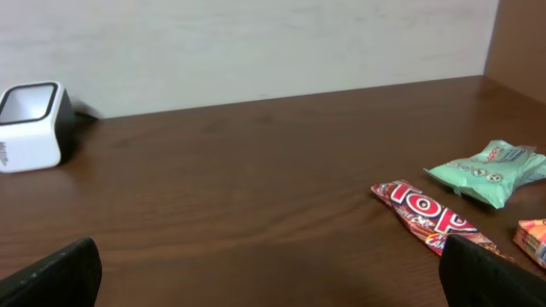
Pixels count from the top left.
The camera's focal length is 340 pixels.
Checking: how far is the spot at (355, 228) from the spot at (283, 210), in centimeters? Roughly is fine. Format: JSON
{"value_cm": 8}
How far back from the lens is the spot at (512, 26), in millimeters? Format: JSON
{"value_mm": 612}
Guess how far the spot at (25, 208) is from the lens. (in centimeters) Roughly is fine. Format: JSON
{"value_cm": 39}
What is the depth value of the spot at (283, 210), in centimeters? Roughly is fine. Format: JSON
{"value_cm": 37}
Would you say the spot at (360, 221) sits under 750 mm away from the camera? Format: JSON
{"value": true}
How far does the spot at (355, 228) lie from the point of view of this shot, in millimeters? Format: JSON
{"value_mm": 342}
